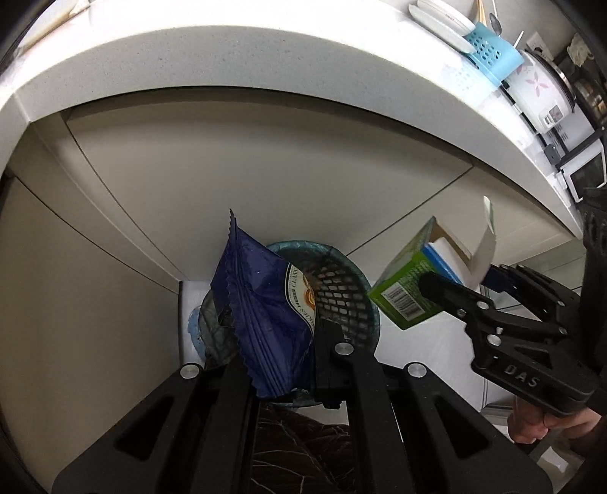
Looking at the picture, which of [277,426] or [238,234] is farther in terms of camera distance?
[277,426]

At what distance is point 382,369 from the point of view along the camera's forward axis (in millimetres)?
72

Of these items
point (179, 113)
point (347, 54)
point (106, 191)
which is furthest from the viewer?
point (106, 191)

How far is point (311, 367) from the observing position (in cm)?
7.6

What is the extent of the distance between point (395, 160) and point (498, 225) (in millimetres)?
347

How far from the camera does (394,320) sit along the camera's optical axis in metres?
0.181

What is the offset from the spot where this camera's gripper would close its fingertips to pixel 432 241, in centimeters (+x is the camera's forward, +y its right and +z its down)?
(0.8, 8.8, -4.0)

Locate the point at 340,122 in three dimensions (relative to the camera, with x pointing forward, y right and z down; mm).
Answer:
(155, 29, -95)

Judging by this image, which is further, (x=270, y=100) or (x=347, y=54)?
(x=270, y=100)

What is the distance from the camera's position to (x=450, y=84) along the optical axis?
10.5 cm

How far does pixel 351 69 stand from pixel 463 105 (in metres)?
0.082

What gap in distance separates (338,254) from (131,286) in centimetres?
38.6

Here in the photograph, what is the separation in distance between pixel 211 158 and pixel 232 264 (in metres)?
0.148

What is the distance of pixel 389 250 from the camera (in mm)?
470

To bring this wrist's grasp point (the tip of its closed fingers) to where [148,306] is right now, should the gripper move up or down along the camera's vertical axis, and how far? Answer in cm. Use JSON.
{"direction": "down", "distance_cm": 9.2}

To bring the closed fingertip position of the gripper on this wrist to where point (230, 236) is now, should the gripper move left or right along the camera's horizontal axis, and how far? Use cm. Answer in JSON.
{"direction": "left", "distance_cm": 2.5}

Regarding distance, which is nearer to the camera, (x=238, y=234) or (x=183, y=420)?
(x=183, y=420)

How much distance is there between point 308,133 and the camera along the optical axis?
0.165m

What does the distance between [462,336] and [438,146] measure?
53.96 inches

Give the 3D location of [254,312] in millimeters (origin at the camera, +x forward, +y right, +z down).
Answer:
(70, -14, 19)

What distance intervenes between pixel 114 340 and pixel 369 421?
1.283ft

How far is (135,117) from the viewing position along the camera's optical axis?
11.9 centimetres

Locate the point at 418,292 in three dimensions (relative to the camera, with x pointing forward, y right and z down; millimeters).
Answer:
(151, 84, 31)

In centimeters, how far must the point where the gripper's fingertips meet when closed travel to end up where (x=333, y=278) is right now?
33.6

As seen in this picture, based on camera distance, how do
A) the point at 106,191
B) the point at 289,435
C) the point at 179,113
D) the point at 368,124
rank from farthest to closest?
the point at 289,435 > the point at 106,191 > the point at 368,124 > the point at 179,113

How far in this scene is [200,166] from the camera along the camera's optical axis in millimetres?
191

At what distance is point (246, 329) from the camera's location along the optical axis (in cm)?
6.5
